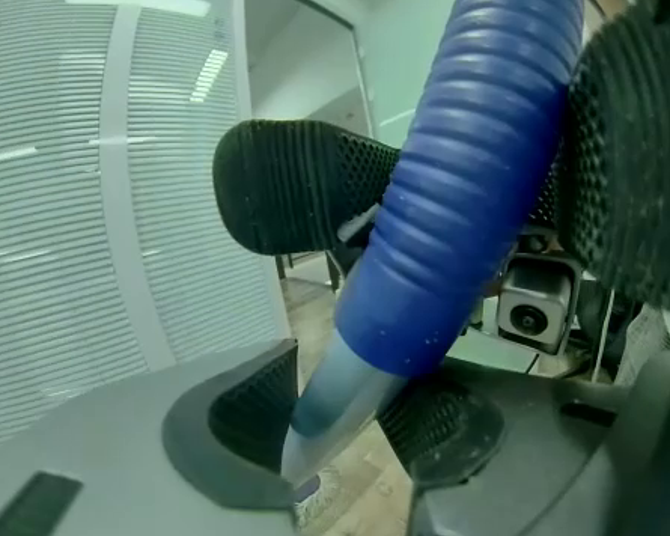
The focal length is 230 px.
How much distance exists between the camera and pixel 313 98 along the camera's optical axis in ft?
7.125

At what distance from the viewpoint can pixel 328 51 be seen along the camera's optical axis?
1.741 metres

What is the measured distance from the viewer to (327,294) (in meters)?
3.078

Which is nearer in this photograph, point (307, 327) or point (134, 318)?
point (134, 318)

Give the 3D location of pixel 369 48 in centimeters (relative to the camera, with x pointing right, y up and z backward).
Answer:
(25.9, 151.5, -113.8)

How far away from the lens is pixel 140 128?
49.9cm

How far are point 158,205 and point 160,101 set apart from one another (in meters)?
0.366

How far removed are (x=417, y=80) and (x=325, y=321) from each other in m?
2.205

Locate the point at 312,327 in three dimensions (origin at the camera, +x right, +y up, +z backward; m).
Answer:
(-0.225, -0.606, -2.307)

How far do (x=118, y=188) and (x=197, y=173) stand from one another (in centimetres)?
26.5

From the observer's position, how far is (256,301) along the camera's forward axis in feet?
2.883

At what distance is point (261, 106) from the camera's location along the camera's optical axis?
2.909 m

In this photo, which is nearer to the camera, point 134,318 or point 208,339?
point 134,318

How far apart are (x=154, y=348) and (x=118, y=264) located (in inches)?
11.40

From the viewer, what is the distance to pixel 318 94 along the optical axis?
2.102 m

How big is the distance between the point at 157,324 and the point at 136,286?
0.451 ft

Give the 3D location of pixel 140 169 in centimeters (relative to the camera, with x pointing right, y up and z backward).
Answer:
(-60.8, 28.3, -52.9)

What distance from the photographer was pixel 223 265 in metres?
0.770

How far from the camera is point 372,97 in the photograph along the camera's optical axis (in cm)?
128.9

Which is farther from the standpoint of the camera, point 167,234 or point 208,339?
point 208,339

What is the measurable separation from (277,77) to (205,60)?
2.664 meters
